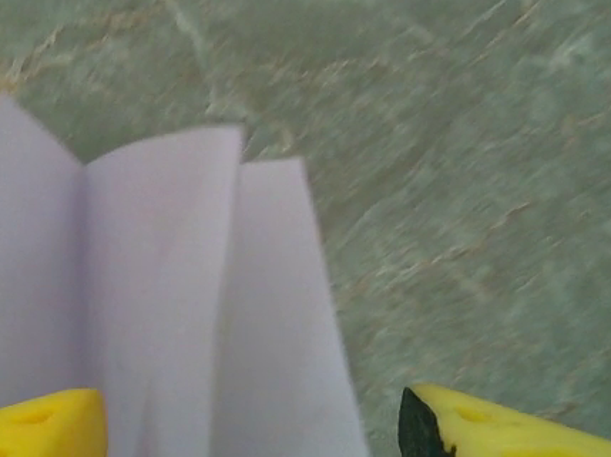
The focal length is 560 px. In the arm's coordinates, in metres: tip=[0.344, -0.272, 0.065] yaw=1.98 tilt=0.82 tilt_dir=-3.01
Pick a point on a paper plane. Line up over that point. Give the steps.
Paper plane: pixel (167, 336)
Spot straight below the gripper: (190, 412)
Offset right in the image ≈ -0.006 m
Offset up in the image ≈ 0.019 m
Image right, in the arm's axes = (cos(yaw), sin(yaw)) = (cos(1.98), sin(1.98)) = (-0.398, 0.917)
Image up, in the arm's axes = (-sin(yaw), cos(yaw)) = (-0.917, -0.398)
Move = offset right × image right + offset up × image up = -0.006 × (-0.398, 0.917) + 0.019 × (-0.917, -0.398) = (-0.015, -0.013) m
Target = tip + move = (0.344, -0.272) + (-0.015, -0.013) = (0.329, -0.285) m
Distance to move = √((-0.015)² + (-0.013)²) = 0.01985 m
Already lined up (within 0.02 m)? 0.01985 < 0.02, so yes
